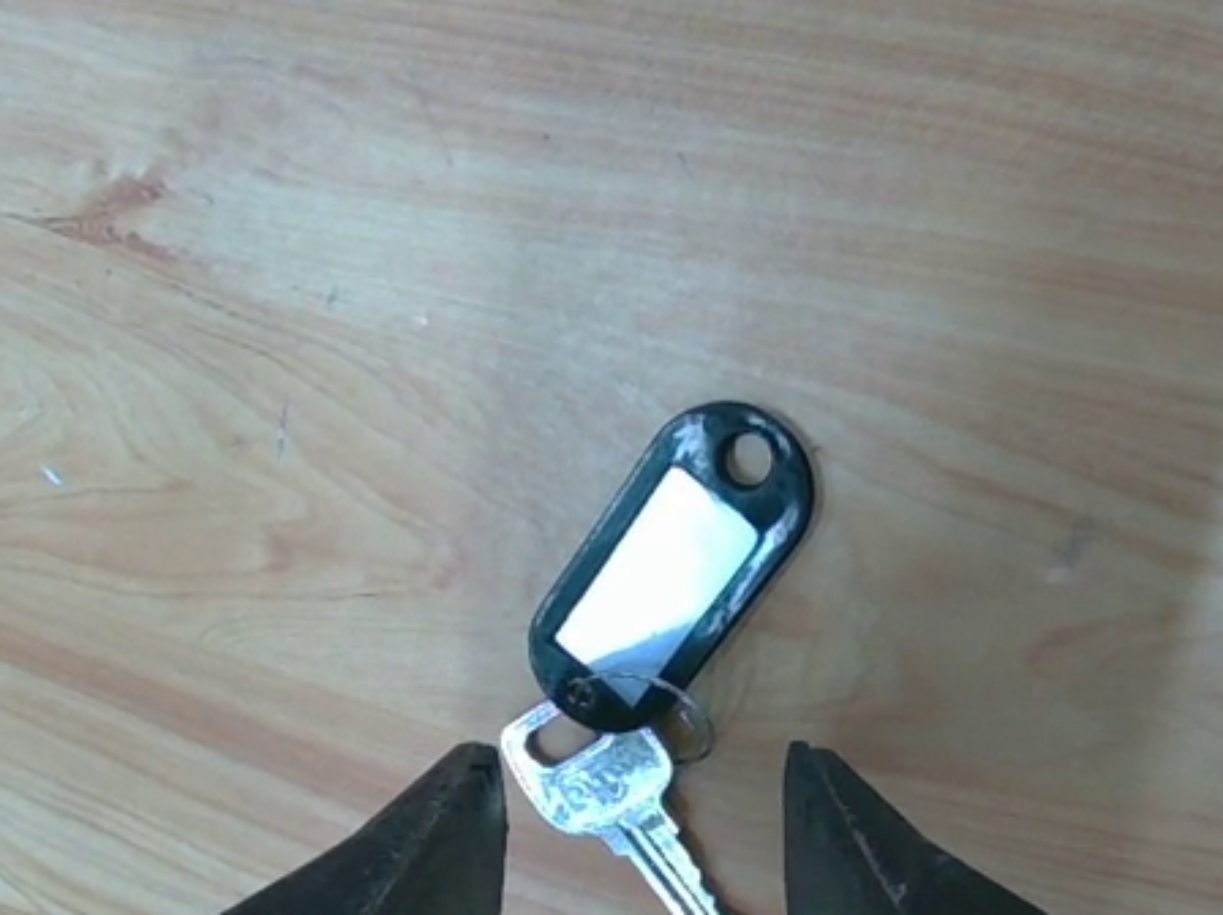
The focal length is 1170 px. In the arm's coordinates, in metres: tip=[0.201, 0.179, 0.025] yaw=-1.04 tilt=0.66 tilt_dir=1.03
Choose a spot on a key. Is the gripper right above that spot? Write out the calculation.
Key: pixel (595, 791)
Where the gripper would land: (627, 744)
Error right in the picture ≈ -0.005 m
Error up in the picture ≈ -0.008 m
Picture right, in the arm's axes = (cos(yaw), sin(yaw)) = (cos(-1.04), sin(-1.04)) = (0.506, -0.862)
Picture up, in the arm's axes = (-sin(yaw), cos(yaw)) = (0.862, 0.506)
Move = error right × picture right + error up × picture up = -0.005 × (0.506, -0.862) + (-0.008) × (0.862, 0.506) = (-0.009, 0.000) m
Target = tip + move = (0.201, 0.179) + (-0.009, 0.000) = (0.192, 0.179) m
Length of the move = √((-0.009)² + 0.000²) = 0.009 m
Lined up (within 0.02 m)? 0.009 < 0.02, so yes
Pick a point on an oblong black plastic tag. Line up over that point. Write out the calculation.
Oblong black plastic tag: pixel (685, 551)
Where the gripper would land: (627, 744)
Error right in the picture ≈ 0.008 m
Error up in the picture ≈ 0.027 m
Picture right, in the arm's axes = (cos(yaw), sin(yaw)) = (cos(-1.04), sin(-1.04)) = (0.506, -0.862)
Picture up, in the arm's axes = (-sin(yaw), cos(yaw)) = (0.862, 0.506)
Move = error right × picture right + error up × picture up = 0.008 × (0.506, -0.862) + 0.027 × (0.862, 0.506) = (0.027, 0.007) m
Target = tip + move = (0.201, 0.179) + (0.027, 0.007) = (0.228, 0.186) m
Length of the move = √(0.027² + 0.007²) = 0.028 m
Lined up to begin with (within 0.02 m)? 0.028 ≥ 0.02, so no
